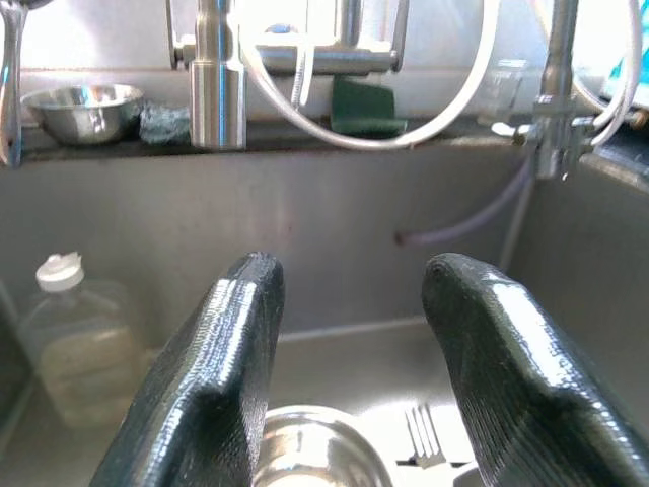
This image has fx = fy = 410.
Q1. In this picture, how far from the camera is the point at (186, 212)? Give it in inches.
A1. It's 13.8 inches away.

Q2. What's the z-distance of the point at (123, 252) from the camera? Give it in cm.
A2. It's 35.5 centimeters away.

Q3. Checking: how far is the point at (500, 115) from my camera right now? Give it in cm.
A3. The camera is 41.3 centimeters from the point at (500, 115).

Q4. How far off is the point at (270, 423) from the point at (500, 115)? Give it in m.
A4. That's roughly 0.369 meters.

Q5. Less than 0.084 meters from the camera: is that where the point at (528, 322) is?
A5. Yes

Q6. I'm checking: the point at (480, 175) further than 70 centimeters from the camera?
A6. No

